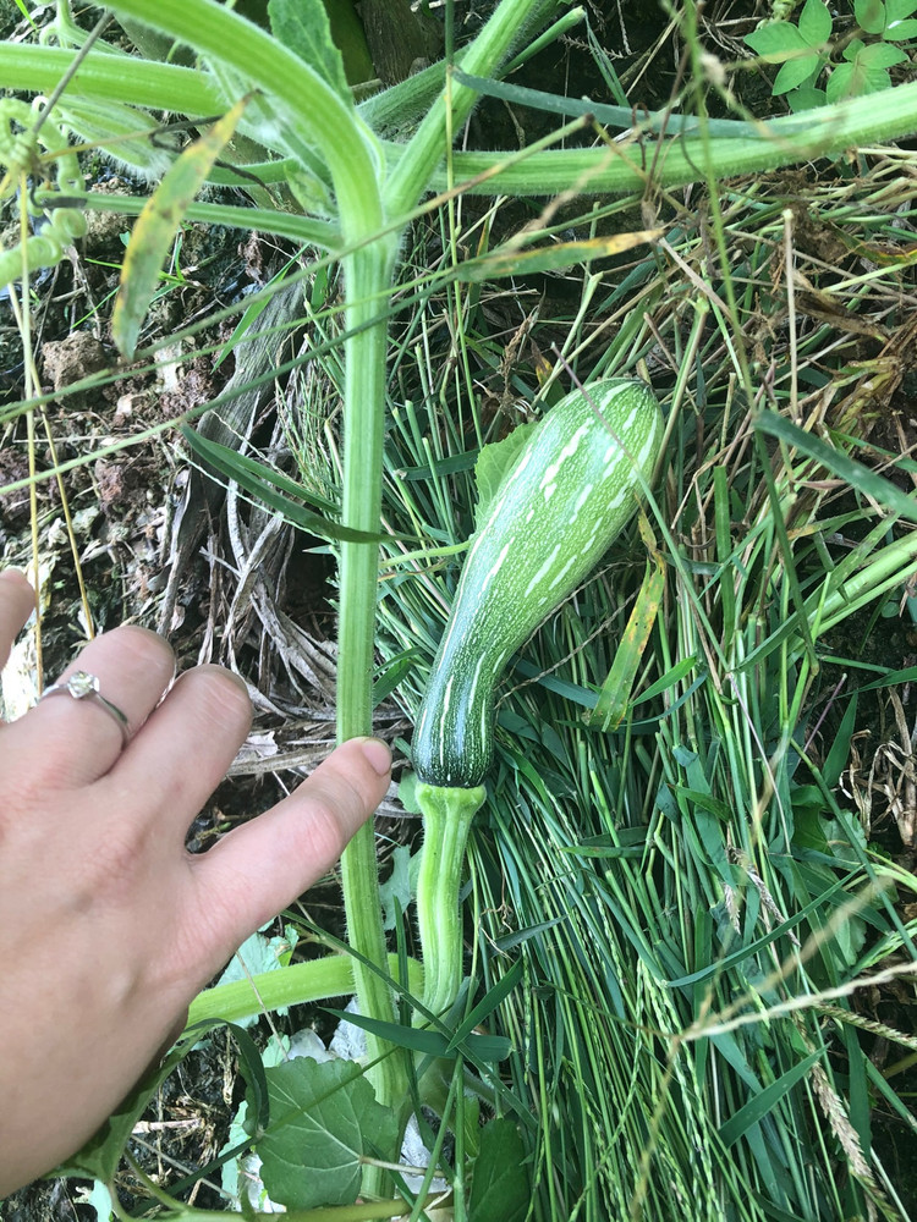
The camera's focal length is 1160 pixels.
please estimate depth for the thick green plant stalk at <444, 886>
The distance between the lens and the thick green plant stalk at <444, 886> is 39.4 cm.
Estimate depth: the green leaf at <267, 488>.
The depth at the green leaf at <267, 488> is 34.2 cm.
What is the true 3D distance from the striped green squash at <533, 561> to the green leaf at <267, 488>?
The segment joining the striped green squash at <533, 561> and the green leaf at <267, 488> has a length of 9.0 cm.
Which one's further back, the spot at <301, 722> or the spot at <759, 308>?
For the spot at <301, 722> versus the spot at <759, 308>, the deeper object is the spot at <301, 722>.
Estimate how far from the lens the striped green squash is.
The camera is separated from the striped green squash by 37.6 cm.
